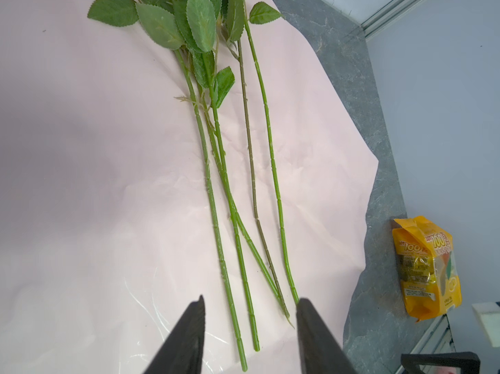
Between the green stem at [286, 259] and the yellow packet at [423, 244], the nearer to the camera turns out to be the green stem.
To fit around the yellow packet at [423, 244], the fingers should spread 11.8 centimetres.
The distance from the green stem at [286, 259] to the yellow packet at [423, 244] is 32.4 centimetres.
